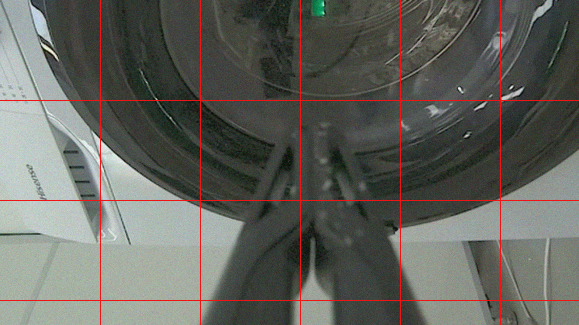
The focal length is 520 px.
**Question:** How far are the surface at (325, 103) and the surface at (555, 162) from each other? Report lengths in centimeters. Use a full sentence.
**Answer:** The distance of the surface at (325, 103) from the surface at (555, 162) is about 22.9cm.

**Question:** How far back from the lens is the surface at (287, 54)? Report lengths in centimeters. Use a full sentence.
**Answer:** The depth of the surface at (287, 54) is 48.8cm.

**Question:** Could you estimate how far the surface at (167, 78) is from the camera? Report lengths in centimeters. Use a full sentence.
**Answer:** In camera coordinates, the surface at (167, 78) has a depth of 46.0cm.

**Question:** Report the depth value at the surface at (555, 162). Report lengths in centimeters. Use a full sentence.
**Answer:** Measured from the camera, the surface at (555, 162) is 49.0cm away.

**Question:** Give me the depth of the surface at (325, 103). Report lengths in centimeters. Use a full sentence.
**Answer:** Looking through the camera, the surface at (325, 103) is about 52.4cm away.

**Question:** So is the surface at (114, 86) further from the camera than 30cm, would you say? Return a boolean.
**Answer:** True

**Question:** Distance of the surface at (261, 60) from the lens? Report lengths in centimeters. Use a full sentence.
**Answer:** The camera depth at the surface at (261, 60) is 48.8cm.

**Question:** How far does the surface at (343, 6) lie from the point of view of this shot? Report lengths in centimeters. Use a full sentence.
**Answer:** In this image, the depth of the surface at (343, 6) is roughly 46.1cm.

